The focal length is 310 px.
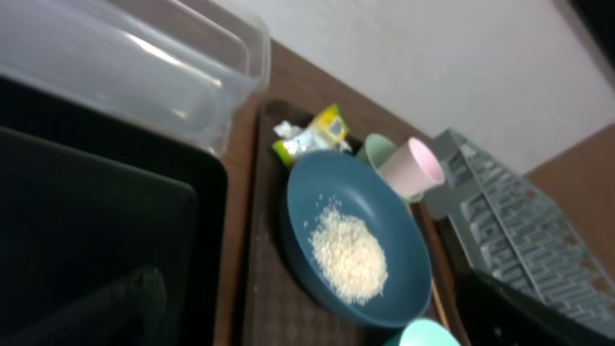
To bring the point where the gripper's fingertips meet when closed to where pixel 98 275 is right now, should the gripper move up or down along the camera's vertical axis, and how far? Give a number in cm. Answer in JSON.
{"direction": "down", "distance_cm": 3.4}

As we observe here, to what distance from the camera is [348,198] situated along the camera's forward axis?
0.415 m

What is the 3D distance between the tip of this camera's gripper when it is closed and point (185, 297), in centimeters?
17.2

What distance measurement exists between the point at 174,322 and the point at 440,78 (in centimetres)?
68.8

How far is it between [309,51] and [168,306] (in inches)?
20.63

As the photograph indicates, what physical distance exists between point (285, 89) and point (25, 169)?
0.357m

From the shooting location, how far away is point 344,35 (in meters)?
0.594

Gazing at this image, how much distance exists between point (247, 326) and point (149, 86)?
0.698ft

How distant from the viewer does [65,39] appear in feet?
0.742

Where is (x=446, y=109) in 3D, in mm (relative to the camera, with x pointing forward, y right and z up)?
(763, 333, 159)

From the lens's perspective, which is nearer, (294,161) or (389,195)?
(294,161)

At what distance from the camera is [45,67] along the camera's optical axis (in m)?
0.242

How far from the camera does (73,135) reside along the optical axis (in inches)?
9.25

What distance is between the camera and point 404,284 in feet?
1.175

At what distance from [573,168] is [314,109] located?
86.0 cm

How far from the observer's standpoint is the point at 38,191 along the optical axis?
0.212 m

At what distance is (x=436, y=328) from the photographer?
314mm

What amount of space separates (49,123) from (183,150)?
9.3 centimetres

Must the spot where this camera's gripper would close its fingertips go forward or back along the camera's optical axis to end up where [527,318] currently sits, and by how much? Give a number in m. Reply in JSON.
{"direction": "back", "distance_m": 0.028}

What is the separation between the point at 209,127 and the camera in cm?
31.2

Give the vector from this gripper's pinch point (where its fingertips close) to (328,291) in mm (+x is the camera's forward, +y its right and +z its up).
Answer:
(164, 16, -64)

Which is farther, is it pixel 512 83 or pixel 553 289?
pixel 512 83

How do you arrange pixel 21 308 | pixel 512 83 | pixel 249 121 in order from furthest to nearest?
pixel 512 83 > pixel 249 121 > pixel 21 308

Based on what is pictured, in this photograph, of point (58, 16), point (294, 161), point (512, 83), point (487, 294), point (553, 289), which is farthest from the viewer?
point (512, 83)

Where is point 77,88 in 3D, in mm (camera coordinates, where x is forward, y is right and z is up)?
(258, -195, 71)

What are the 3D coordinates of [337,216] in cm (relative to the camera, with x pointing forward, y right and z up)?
(38.6, 3.4, -5.3)

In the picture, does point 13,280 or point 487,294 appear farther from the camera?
point 13,280
